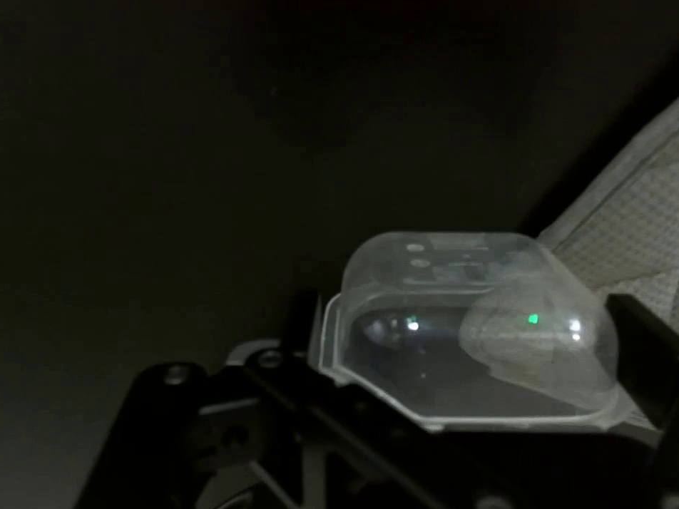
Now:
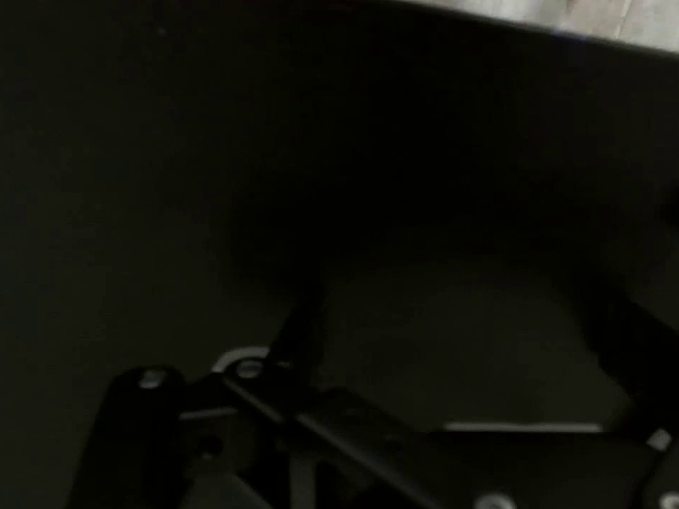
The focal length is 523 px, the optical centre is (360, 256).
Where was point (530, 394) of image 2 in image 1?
[554, 73]
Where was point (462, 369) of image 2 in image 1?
[492, 36]
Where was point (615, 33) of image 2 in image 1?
out of view
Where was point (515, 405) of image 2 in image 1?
[536, 86]
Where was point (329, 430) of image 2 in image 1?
on the gripper
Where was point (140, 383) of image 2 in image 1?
on the gripper
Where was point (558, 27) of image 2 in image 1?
out of view
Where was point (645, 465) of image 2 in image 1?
on the gripper
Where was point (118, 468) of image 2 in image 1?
on the gripper
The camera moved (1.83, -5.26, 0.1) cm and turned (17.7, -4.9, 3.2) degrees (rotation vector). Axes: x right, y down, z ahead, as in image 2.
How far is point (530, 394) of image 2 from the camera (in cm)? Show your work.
Match in image 1: (554, 73)
Lens distortion: small
With the camera's turn undone = (554, 73) rotated by (-17.7, 4.9, -3.2) degrees = (587, 227)
Disparity in y = 227 - 394 = -167 px
Pixels from centre = 227 - 256 = -29 px
Depth = (focal length × move down - pixels from centre × move ahead) / disparity = (523 × (-5.26) - (-29) × 0.1) / (-167) = (-2750.98 - (-2.9)) / (-167) = -2748.08 / (-167) = 16.5 cm
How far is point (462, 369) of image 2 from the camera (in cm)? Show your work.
Match in image 1: (492, 36)
Lens distortion: small
With the camera's turn undone = (492, 36) rotated by (-17.7, 4.9, -3.2) degrees = (521, 199)
Disparity in y = 199 - 369 = -170 px
Pixels from centre = 199 - 256 = -57 px
Depth = (focal length × move down - pixels from centre × move ahead) / disparity = (523 × (-5.26) - (-57) × 0.1) / (-170) = (-2750.98 - (-5.7)) / (-170) = -2745.28 / (-170) = 16.1 cm
